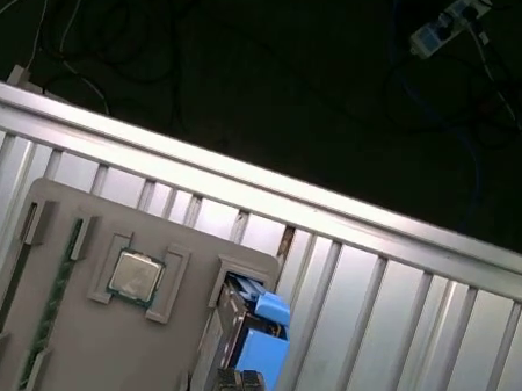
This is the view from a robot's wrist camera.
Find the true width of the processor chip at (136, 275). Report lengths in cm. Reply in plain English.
The estimated width of the processor chip at (136, 275) is 3.4cm.
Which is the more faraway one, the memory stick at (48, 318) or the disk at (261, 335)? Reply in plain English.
Comparing the disk at (261, 335) and the memory stick at (48, 318), the more distant object is the memory stick.
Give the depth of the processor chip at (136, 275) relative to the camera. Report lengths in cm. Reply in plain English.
In camera coordinates, the processor chip at (136, 275) has a depth of 35.1cm.
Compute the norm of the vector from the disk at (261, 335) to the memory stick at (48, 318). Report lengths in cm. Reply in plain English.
A string stretched from the disk at (261, 335) to the memory stick at (48, 318) would measure 20.1cm.
